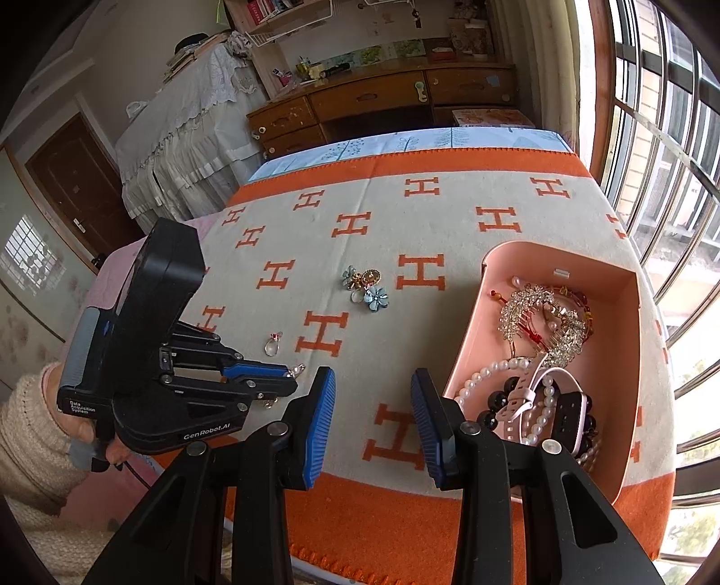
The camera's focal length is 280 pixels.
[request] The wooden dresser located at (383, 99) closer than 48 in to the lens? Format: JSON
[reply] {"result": true}
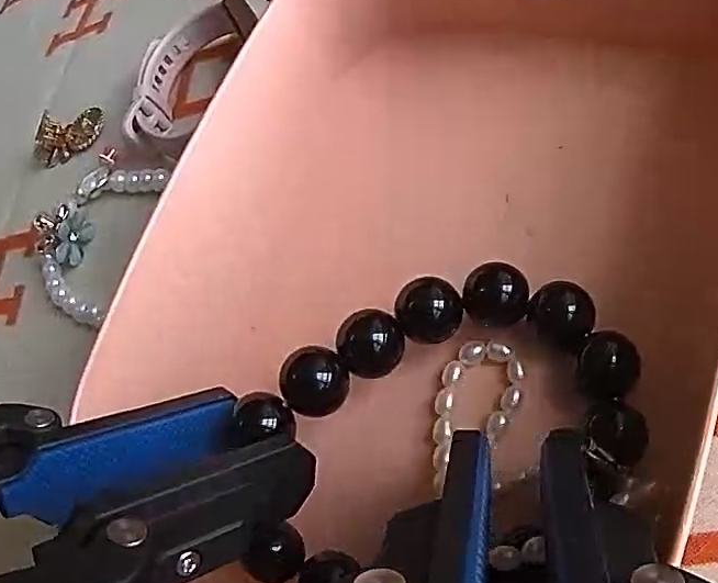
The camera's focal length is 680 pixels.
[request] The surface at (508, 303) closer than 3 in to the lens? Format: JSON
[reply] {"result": false}
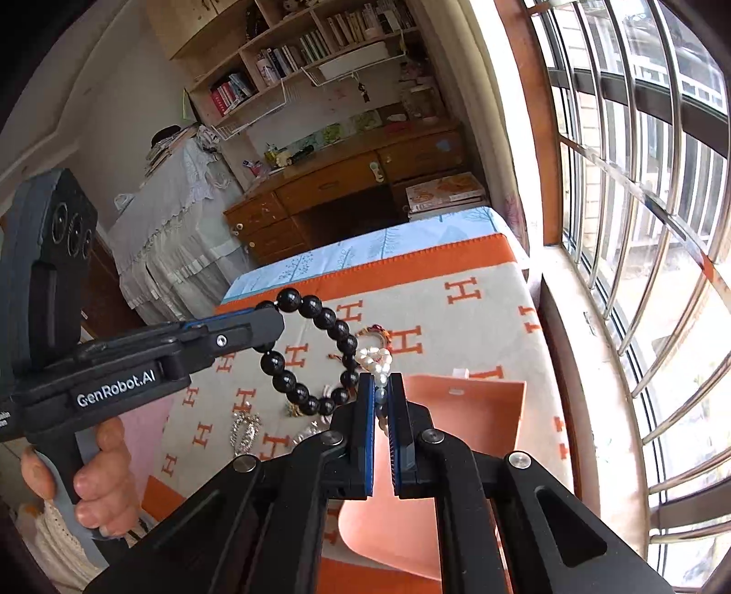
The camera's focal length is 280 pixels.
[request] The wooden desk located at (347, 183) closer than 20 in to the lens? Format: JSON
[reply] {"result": false}
